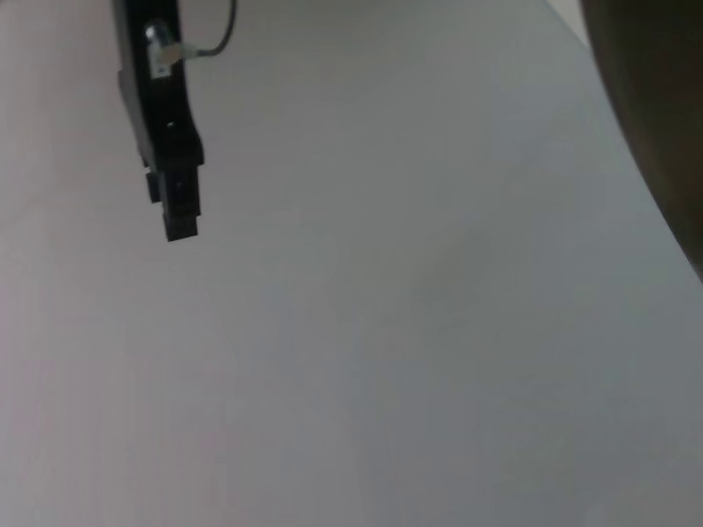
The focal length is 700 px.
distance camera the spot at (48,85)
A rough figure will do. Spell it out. fifty-two centimetres
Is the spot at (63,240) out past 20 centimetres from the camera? yes
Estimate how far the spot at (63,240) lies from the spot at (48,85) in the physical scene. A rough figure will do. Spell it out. twelve centimetres
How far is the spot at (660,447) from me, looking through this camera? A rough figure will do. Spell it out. forty-seven centimetres
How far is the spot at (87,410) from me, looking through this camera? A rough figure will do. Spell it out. forty-six centimetres
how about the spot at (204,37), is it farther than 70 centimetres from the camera no
